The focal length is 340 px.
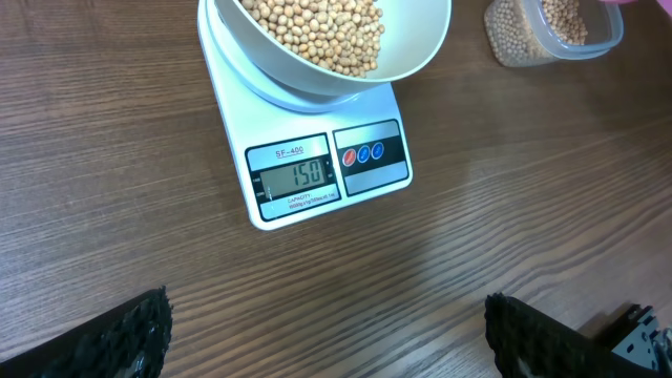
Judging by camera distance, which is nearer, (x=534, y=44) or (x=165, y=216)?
(x=165, y=216)

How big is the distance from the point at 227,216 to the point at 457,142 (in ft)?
0.808

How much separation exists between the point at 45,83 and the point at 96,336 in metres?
0.226

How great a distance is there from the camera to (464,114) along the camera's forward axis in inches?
14.68

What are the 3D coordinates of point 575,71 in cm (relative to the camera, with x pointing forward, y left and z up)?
(48.3, -34.2, 16.9)

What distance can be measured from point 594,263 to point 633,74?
0.347 m

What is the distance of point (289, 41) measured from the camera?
228 mm

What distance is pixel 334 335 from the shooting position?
0.898 feet

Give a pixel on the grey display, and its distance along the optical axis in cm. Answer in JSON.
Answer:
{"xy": [300, 174], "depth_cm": 26.2}

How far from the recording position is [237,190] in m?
0.258

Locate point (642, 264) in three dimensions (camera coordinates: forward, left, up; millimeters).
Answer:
(484, -438, -107)

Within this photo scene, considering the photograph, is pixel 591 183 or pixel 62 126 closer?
pixel 62 126

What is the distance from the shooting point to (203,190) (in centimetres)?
24.7

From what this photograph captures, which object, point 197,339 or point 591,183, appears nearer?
point 197,339

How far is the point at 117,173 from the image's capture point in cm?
22.6

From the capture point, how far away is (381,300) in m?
0.296

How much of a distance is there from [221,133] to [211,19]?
0.079 metres

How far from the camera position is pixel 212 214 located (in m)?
0.248
